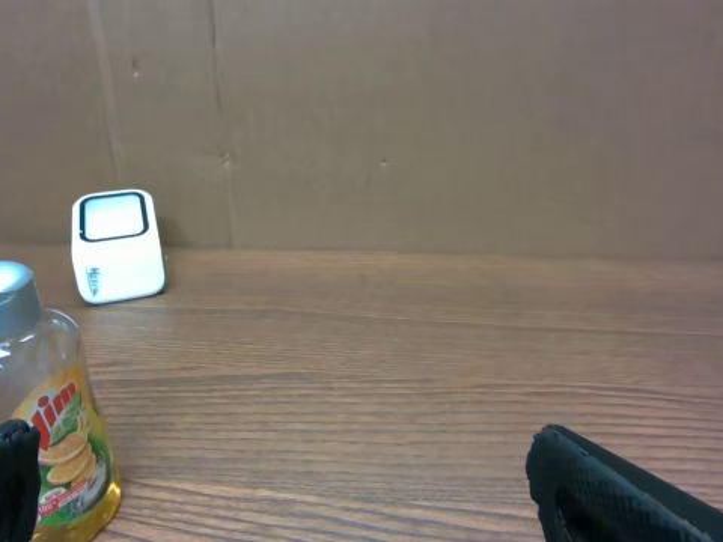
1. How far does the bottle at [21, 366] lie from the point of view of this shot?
0.226 m
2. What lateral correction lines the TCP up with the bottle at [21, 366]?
left 0.129 m
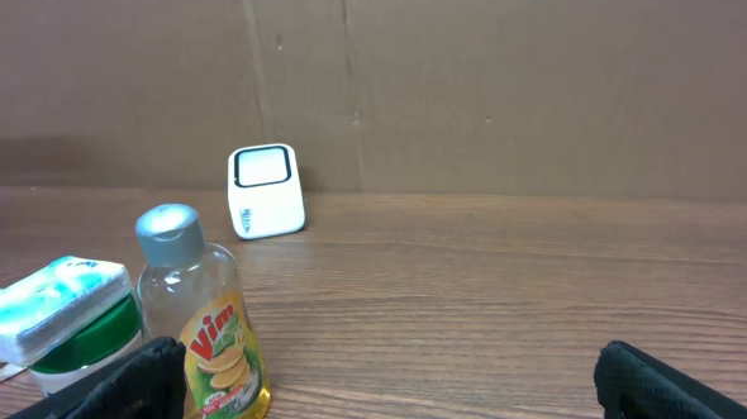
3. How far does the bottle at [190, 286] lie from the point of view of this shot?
0.230 m
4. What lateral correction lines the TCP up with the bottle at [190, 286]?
left 0.119 m
